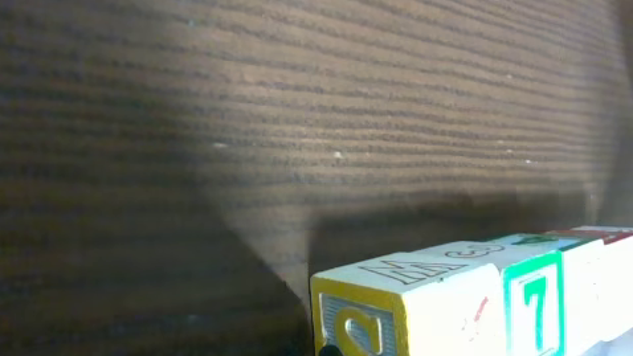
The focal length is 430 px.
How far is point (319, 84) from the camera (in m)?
0.103
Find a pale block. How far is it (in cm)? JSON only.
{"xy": [579, 249], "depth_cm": 11.1}
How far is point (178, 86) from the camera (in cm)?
8.3
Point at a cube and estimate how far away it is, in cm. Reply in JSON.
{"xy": [408, 315], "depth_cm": 7.7}
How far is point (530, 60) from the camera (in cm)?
16.1
